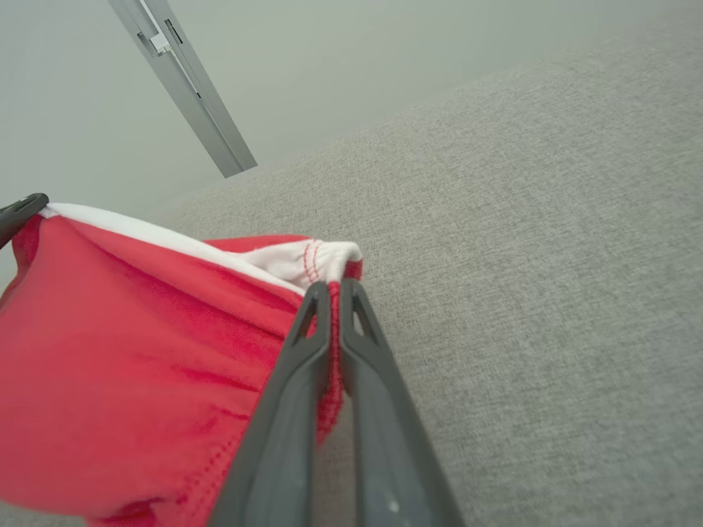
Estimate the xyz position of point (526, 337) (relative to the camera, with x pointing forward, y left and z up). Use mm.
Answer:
(134, -62, -26)

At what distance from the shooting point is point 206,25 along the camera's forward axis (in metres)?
0.509

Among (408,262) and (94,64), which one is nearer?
(408,262)

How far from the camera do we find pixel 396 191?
0.220 m

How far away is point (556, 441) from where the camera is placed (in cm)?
11.0

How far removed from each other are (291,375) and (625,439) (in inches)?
3.92

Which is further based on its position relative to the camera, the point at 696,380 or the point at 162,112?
the point at 162,112

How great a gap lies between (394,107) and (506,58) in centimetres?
18.3

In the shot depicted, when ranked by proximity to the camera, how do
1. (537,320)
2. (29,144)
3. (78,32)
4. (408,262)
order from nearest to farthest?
(537,320)
(408,262)
(78,32)
(29,144)

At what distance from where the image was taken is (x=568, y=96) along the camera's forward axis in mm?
238

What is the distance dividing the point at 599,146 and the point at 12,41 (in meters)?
0.767

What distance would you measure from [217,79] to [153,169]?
8.50 inches

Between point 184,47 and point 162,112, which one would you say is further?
point 162,112

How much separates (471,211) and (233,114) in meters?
0.537

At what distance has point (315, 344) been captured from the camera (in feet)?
0.257

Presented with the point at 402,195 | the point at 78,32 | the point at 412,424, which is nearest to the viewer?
the point at 412,424

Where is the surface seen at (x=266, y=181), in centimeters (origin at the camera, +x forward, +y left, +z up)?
(30.3, 7.3, 7.0)

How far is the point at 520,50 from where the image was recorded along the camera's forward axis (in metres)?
0.572

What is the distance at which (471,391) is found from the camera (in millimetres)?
126

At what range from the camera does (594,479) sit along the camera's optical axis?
4.02 inches

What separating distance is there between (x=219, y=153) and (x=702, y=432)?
0.681 m

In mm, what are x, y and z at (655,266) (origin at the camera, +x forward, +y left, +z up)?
(138, -111, -1)

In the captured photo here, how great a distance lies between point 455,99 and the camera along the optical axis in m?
0.297
